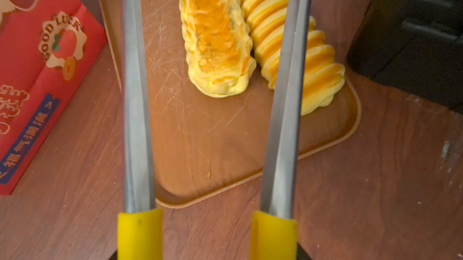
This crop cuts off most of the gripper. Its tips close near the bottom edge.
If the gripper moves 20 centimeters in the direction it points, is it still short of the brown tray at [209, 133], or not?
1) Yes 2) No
2

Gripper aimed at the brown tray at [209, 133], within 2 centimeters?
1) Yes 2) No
2

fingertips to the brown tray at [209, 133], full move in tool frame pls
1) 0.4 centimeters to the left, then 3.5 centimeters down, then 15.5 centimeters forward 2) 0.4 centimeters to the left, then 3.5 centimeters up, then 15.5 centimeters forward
1

